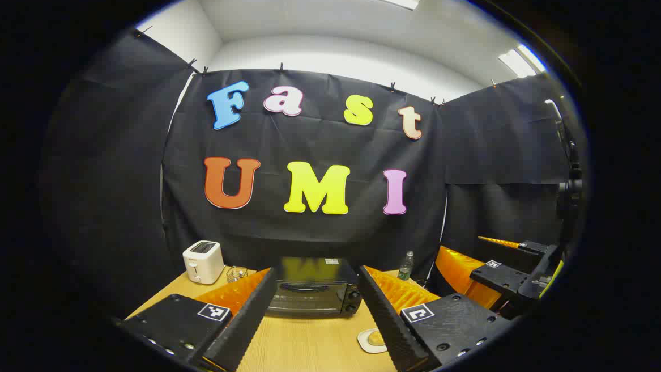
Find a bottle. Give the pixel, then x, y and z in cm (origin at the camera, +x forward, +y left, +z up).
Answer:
(406,265), at (59.9, -30.3, -34.9)

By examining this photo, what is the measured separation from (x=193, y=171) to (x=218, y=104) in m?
0.43

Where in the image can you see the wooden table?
[307,346]

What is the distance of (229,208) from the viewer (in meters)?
0.77

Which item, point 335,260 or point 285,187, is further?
point 285,187

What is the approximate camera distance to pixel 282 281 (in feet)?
1.25

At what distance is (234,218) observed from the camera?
76.6 cm

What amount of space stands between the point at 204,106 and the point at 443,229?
1.60m

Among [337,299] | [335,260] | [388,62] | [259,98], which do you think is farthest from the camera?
[388,62]

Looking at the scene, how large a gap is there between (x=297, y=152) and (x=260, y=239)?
0.52 m

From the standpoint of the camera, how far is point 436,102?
1.03 meters

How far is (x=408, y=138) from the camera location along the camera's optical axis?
97.3cm

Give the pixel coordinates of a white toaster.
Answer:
(203, 261)

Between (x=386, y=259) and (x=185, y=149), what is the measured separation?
127.3 centimetres

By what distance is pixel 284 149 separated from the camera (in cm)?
86.3

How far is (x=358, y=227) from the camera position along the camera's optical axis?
34.95 inches

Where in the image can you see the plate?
(365,343)

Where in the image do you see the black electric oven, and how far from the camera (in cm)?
[312, 292], 38.9 cm

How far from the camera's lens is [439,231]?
0.93 m

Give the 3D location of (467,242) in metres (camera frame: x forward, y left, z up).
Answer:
(0.743, -0.762, -0.346)

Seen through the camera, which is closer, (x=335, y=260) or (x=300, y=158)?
(x=335, y=260)

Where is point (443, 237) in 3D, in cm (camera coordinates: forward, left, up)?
(87.1, -66.8, -33.2)
